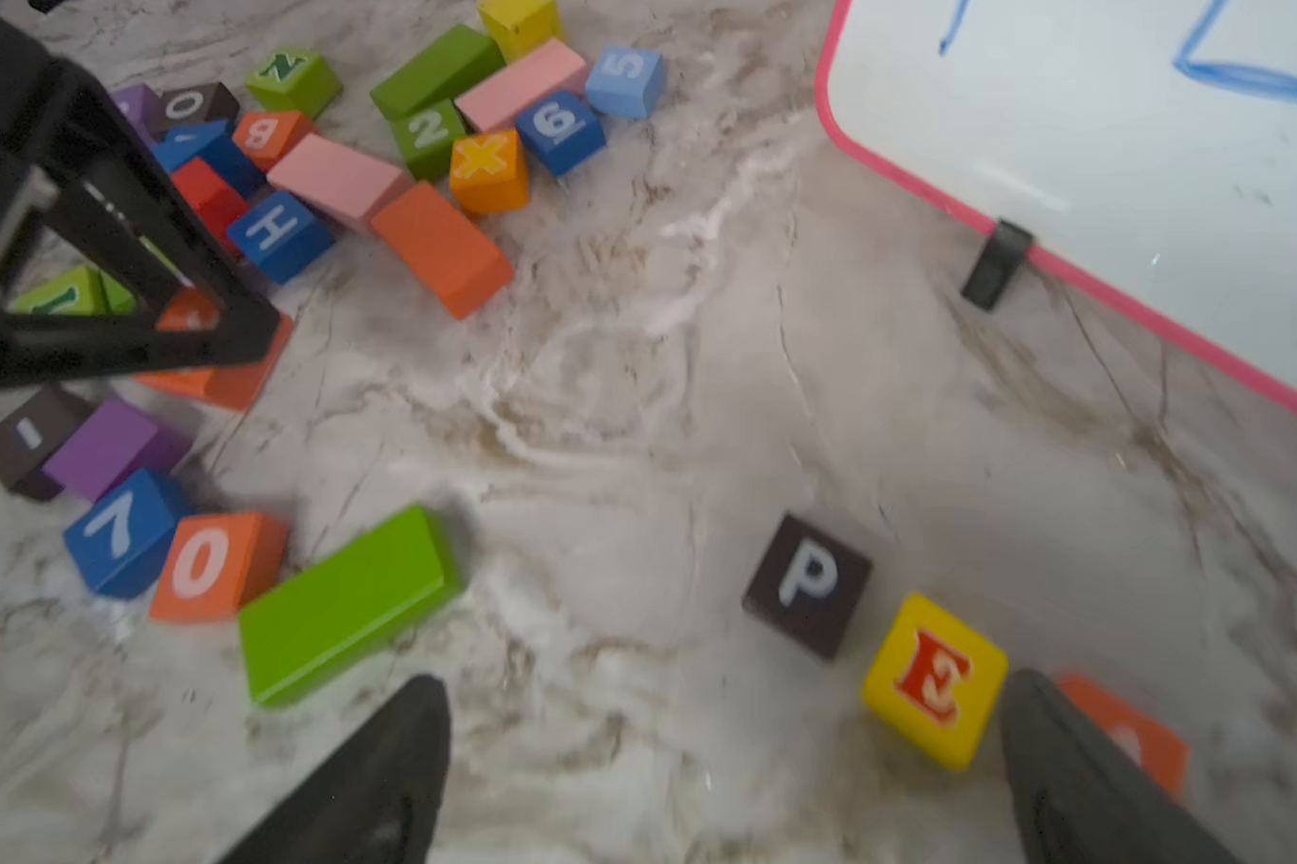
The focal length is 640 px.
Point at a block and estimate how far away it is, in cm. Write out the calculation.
Location: (341, 609)
Edge pixels: (317, 564), (371, 650)
Span in pixels = sqrt((371 - 317)**2 + (650 - 564)**2) = 102 px
True span ~ 3.1 cm
Depth = focal length * true span / span in pixels = 640 * 3.1 / 102 = 19.5 cm
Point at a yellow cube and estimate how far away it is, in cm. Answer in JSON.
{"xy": [940, 668], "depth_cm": 17.0}
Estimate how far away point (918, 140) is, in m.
0.24
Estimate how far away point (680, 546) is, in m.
0.21
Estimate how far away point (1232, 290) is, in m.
0.20
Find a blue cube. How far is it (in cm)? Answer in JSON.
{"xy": [118, 541], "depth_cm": 21.2}
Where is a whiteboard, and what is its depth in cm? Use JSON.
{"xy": [1290, 78], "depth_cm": 17.3}
